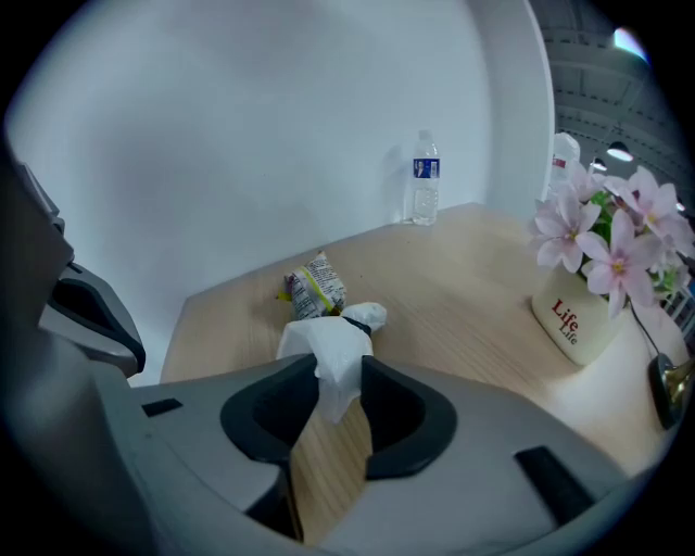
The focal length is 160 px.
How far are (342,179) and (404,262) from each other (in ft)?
0.669

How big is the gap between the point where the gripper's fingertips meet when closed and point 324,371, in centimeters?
1.6

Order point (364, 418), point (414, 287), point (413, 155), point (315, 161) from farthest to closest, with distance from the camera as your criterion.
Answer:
1. point (413, 155)
2. point (315, 161)
3. point (414, 287)
4. point (364, 418)

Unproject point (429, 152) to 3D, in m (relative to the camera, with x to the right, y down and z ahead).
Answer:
(0.186, -0.270, 0.282)

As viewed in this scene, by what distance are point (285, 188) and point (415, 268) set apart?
10.31 inches

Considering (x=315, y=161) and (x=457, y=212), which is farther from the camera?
(x=457, y=212)

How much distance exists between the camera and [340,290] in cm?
17.6

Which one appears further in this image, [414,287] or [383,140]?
[383,140]

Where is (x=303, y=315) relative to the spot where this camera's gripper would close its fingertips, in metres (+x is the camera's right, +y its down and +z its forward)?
(-0.033, -0.014, 0.052)

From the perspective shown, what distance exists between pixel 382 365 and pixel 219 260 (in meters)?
0.323

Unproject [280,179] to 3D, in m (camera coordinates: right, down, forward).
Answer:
(-0.111, -0.171, 0.253)

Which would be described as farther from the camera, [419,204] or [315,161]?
[419,204]

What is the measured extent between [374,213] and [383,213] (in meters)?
0.031

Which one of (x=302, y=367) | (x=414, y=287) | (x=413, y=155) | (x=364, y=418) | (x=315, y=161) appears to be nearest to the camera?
(x=302, y=367)

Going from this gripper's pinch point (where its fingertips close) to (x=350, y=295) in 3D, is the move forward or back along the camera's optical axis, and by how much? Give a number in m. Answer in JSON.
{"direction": "forward", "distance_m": 0.108}

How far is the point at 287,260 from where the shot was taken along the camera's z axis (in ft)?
1.045

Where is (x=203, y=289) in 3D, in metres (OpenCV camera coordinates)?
(-0.282, 0.025, 0.271)

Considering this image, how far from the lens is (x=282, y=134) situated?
215mm

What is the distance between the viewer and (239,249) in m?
0.275

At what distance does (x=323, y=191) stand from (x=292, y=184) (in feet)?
0.199

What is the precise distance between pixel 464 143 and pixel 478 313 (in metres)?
0.603

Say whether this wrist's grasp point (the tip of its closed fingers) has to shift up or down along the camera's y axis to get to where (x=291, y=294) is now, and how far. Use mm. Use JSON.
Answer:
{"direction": "up", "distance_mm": 34}

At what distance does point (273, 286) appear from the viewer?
25.3cm

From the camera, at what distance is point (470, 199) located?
0.544 meters

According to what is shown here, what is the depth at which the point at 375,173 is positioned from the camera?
0.324m

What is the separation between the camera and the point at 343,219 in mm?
346

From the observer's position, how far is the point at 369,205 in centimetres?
35.8
